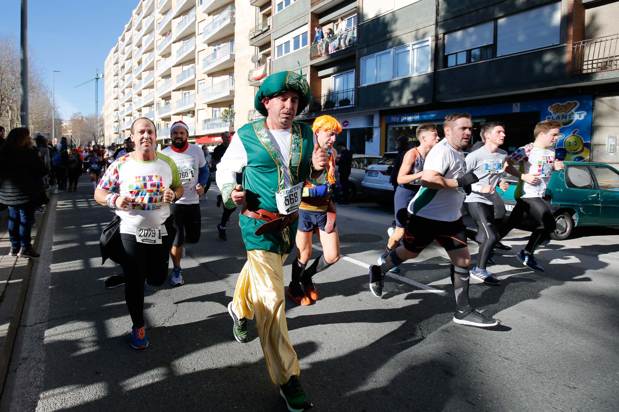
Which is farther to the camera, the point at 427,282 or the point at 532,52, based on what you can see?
the point at 532,52

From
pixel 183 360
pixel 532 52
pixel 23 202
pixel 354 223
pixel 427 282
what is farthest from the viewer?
pixel 532 52

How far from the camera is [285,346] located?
8.39 feet

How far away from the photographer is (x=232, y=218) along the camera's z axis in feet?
33.7

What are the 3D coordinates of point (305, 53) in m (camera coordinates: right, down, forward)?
(-0.28, -9.56, 27.08)

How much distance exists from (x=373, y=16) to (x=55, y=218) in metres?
17.5

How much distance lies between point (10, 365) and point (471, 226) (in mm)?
9086

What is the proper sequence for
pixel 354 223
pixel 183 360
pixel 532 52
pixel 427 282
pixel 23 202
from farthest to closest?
pixel 532 52
pixel 354 223
pixel 23 202
pixel 427 282
pixel 183 360

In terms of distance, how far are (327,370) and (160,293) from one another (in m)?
2.42

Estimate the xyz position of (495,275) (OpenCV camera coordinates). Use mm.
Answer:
(2379, 886, 5523)

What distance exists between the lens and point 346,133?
988 inches

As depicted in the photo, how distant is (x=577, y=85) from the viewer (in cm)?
1392

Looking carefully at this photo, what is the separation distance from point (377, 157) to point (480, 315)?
1099 cm

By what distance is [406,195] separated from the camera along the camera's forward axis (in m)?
5.81

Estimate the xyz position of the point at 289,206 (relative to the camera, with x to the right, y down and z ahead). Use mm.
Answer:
(-131, 2, 2760)

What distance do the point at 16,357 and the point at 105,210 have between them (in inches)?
343

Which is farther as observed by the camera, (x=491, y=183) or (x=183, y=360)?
(x=491, y=183)

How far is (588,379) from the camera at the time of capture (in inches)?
115

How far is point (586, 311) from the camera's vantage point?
422 centimetres

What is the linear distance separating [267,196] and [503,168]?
385 centimetres

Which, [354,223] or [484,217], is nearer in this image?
[484,217]

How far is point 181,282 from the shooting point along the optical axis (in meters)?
5.00

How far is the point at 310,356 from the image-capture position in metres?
3.23
